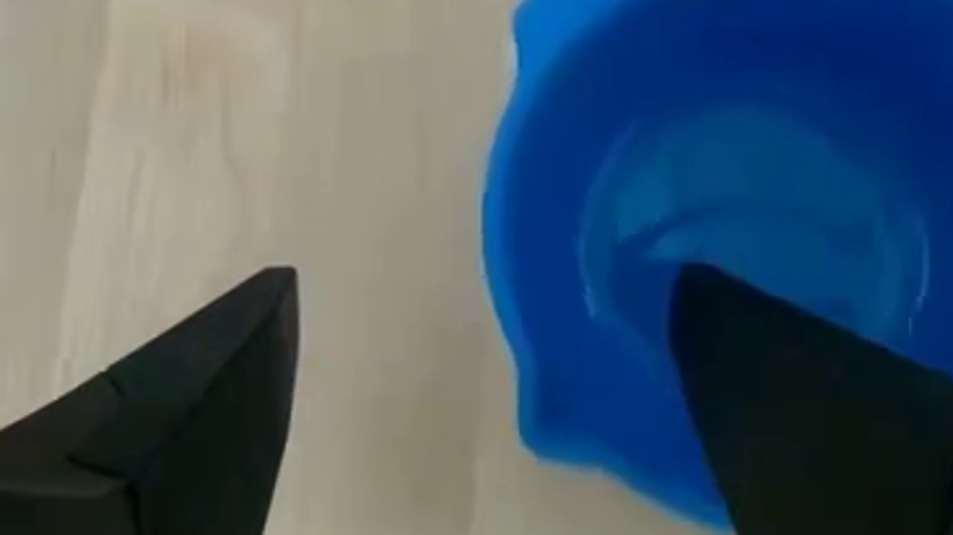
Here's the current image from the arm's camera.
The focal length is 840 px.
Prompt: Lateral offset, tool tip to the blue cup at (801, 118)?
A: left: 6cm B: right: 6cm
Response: B

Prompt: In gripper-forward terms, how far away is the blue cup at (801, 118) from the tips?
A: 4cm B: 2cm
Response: A

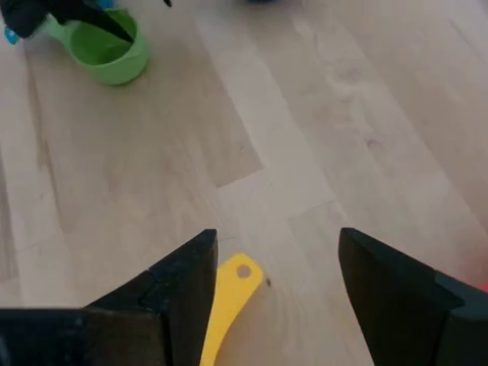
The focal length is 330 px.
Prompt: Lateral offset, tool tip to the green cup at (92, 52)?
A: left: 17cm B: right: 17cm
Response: A

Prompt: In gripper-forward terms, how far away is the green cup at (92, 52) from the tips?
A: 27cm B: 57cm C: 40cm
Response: A

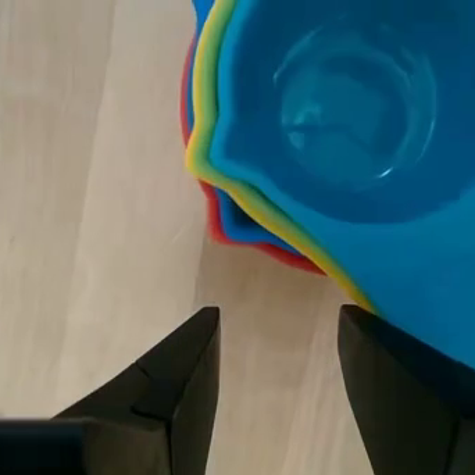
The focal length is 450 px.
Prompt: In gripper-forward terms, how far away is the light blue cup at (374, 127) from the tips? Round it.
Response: 2cm

